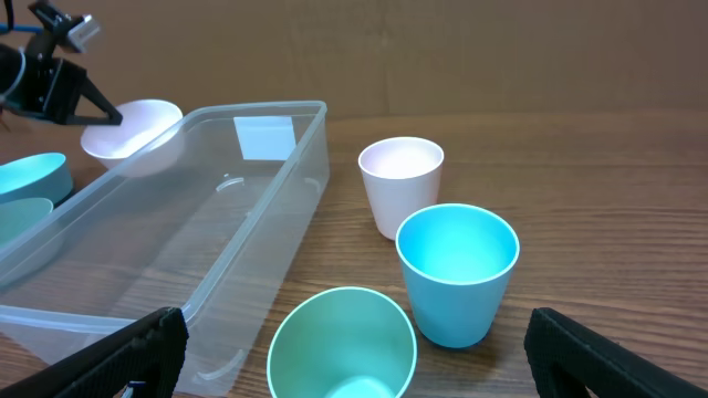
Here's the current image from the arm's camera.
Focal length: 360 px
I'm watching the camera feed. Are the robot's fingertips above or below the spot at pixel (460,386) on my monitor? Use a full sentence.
The robot's fingertips appear above the spot at pixel (460,386) in the picture.
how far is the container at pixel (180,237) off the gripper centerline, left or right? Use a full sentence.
Lining my fingers up with the container at pixel (180,237) takes a sideways move of 198 mm to the left.
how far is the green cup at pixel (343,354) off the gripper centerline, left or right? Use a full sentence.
Lining my fingers up with the green cup at pixel (343,354) takes a sideways move of 5 mm to the left.
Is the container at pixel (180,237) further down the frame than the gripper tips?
No.
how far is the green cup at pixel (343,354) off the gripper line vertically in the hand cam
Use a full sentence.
The gripper's vertical error to the green cup at pixel (343,354), expressed in its own frame, is 116 mm down.
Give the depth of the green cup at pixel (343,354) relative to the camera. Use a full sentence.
The distance from the camera to the green cup at pixel (343,354) is 230 mm.
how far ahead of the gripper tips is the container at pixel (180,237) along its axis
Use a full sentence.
Ignoring sideways offset, the container at pixel (180,237) is ahead of the fingertips along the gripper's pointing direction by 283 mm.
